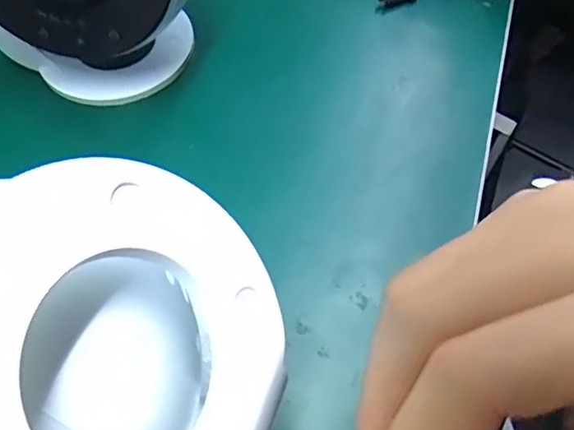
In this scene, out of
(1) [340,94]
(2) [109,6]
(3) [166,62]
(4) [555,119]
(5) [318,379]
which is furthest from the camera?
(4) [555,119]

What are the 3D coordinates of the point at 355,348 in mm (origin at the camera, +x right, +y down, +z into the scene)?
(28, 54, 227)

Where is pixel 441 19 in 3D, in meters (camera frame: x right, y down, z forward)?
(0.095, -0.120, 0.333)

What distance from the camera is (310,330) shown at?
0.232 meters

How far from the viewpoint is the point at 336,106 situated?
36.8 centimetres

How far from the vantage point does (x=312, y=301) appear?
24.0 centimetres

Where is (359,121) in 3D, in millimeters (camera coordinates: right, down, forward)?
(49, -63, 370)

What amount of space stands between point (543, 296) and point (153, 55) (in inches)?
10.27

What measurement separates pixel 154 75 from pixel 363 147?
0.145 meters

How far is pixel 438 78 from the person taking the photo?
0.345 meters

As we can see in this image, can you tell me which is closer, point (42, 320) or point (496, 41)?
point (42, 320)

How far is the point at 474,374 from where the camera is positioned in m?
0.095

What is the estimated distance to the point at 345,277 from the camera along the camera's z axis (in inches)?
9.61

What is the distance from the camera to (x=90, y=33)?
0.865ft

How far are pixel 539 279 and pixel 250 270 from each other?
0.071 m

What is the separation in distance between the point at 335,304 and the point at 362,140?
0.165m

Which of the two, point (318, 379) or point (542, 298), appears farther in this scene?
point (318, 379)

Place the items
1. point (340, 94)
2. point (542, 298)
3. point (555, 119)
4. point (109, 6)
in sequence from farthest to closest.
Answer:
1. point (555, 119)
2. point (340, 94)
3. point (109, 6)
4. point (542, 298)

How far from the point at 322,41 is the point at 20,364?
0.298 m

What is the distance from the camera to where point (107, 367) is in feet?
0.425

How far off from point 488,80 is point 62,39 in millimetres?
240

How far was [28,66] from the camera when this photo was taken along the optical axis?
0.999 feet

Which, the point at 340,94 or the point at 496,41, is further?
the point at 340,94
